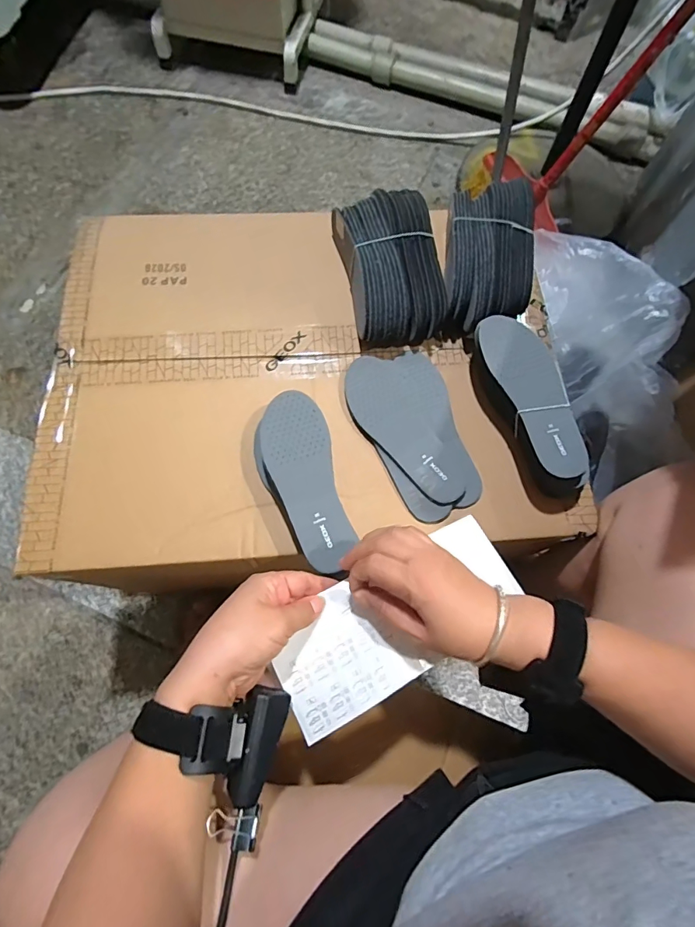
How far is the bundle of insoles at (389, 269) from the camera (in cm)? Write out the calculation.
Endpoints: (377, 190), (411, 347)
True size ≈ 19.6 cm
Size in the image = √((411 - 377)² + (347 - 190)²) = 161 px
Focal length ≈ 440 px
Distance = focal length × true size / size in the image = 440 × 19.6 / 161 = 53.6 cm
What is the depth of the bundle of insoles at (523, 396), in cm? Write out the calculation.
Endpoints: (491, 316), (574, 493)
True size ≈ 21.6 cm
Size in the image = √((574 - 491)² + (493 - 316)²) = 195 px
Distance = focal length × true size / size in the image = 440 × 21.6 / 195 = 48.7 cm
